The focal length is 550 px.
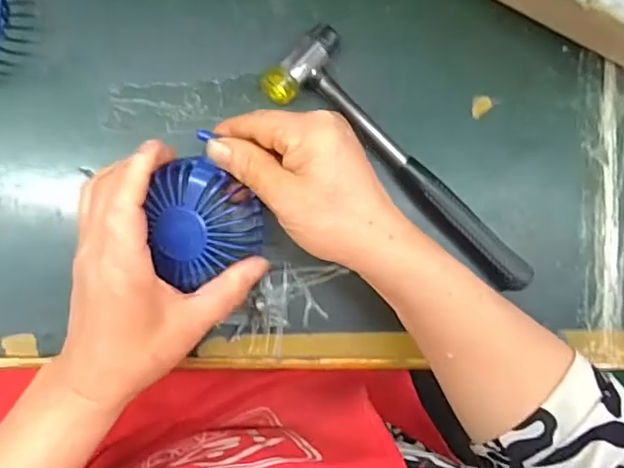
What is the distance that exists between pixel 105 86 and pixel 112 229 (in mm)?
131

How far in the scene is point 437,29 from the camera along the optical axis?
0.412m

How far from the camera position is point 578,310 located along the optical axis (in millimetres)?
427

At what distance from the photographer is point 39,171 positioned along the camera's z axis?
369mm

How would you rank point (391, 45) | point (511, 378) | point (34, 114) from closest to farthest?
point (511, 378) < point (34, 114) < point (391, 45)

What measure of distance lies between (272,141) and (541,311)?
0.809ft

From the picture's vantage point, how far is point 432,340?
1.102 ft

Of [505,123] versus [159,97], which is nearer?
[159,97]

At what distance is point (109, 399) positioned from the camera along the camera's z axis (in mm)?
320

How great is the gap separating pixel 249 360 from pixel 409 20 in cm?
27.6

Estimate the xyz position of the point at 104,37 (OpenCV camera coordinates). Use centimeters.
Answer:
(-14.3, -13.5, 37.2)

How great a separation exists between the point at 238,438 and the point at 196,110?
226 mm

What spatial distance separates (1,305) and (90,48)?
0.597 feet

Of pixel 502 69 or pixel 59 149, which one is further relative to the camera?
pixel 502 69

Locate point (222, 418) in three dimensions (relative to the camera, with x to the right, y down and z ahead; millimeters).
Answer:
(-76, 155, 471)

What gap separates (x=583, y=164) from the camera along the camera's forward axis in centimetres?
42.9

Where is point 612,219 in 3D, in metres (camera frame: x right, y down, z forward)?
(0.232, -0.012, 0.431)

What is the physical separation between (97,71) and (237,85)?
0.314ft

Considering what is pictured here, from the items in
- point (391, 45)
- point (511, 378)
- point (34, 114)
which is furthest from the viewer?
point (391, 45)

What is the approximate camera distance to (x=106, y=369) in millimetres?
312

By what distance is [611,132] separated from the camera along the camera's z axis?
432 millimetres

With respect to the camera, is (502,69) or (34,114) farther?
(502,69)

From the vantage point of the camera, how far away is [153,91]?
379mm
